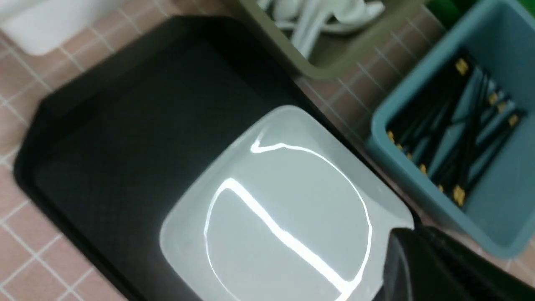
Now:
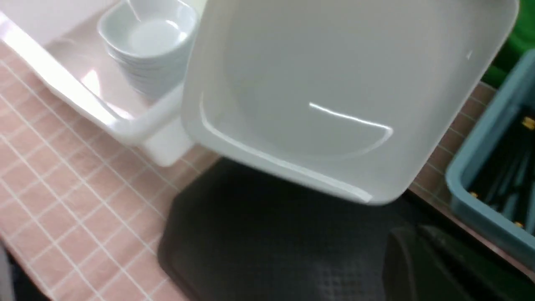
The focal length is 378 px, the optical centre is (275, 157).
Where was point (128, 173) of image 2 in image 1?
out of view
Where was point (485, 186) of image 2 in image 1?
[403, 127]
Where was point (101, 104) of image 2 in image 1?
out of view
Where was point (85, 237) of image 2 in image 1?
out of view
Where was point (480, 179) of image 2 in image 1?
[400, 119]
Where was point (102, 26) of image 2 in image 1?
out of view
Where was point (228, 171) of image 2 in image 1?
[121, 76]
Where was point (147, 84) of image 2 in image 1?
out of view
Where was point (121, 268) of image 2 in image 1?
out of view
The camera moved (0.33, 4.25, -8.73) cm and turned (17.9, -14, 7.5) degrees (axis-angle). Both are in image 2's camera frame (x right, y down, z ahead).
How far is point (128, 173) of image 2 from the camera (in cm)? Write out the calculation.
In image 1: out of view, so can't triangulate
Depth by eye ≈ 55.6 cm
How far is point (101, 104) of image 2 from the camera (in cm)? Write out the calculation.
In image 1: out of view, so can't triangulate
Depth by eye ≈ 43.9 cm
